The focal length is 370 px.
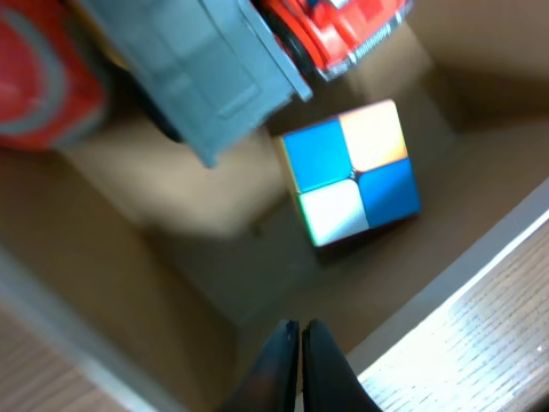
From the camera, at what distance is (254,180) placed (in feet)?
0.66

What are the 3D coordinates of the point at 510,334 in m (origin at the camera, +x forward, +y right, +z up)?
(0.233, 0.155, -0.084)

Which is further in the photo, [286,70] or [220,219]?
[220,219]

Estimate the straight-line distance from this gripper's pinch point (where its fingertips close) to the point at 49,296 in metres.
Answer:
0.07

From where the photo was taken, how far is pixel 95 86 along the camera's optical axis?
0.444 ft

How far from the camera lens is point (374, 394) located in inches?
9.15

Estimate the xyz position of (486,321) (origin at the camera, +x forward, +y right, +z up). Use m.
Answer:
(0.230, 0.136, -0.074)

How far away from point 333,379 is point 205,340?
120 millimetres

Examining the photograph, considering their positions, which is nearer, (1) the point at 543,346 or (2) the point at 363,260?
(2) the point at 363,260

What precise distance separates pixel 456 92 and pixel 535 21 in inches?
2.85

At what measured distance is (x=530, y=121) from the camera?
0.531 feet

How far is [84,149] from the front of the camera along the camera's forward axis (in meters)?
0.19

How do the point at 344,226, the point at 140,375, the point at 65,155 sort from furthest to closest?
the point at 65,155
the point at 344,226
the point at 140,375

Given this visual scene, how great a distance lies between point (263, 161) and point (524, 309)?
19.3 cm

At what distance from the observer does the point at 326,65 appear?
0.14 metres

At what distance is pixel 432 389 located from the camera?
0.772 ft

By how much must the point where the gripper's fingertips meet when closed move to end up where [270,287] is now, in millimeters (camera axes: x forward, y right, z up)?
(118, -7, -13)

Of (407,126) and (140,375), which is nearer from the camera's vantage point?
(140,375)

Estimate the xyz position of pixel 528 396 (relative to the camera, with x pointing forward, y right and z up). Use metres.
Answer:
(0.242, 0.174, -0.131)

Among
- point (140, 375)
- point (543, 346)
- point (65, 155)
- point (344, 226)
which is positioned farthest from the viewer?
point (543, 346)

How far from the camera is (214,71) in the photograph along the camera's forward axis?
0.13 m

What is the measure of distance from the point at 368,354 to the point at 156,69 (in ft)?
0.39

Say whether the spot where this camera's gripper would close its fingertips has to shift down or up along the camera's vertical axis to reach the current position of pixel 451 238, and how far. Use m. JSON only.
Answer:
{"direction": "up", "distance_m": 0.022}

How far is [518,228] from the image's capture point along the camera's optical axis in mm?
118

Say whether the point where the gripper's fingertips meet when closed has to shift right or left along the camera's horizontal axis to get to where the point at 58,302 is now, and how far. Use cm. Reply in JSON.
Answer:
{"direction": "left", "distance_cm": 6.7}

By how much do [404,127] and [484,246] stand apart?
0.332 feet
